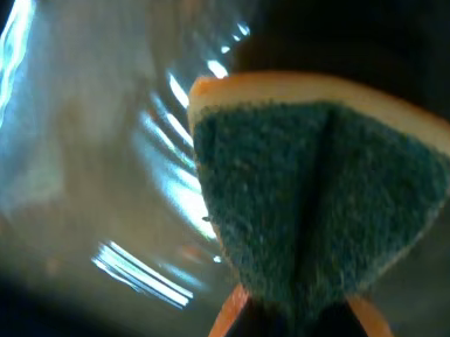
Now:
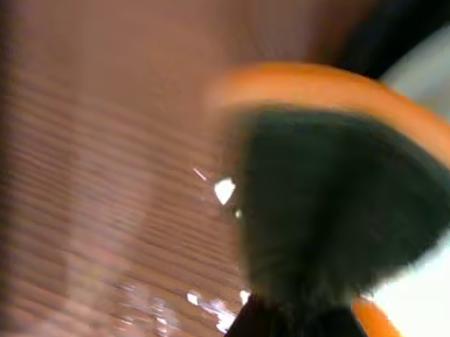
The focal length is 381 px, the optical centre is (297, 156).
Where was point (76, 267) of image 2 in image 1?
out of view
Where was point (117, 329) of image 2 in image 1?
out of view
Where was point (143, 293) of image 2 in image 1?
out of view
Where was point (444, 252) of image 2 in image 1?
out of view
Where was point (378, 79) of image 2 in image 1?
out of view
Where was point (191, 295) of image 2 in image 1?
out of view
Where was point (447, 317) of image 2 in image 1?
out of view
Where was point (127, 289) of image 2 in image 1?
out of view
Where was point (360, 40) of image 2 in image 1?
out of view
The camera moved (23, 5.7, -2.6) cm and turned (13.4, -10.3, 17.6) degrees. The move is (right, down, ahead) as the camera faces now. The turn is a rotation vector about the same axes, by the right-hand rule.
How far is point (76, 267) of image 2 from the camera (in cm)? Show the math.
Same point in image 1: out of view, so can't triangulate
Estimated depth ≈ 14.9 cm
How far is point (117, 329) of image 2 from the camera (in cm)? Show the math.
Same point in image 1: out of view, so can't triangulate
Estimated depth ≈ 15.5 cm
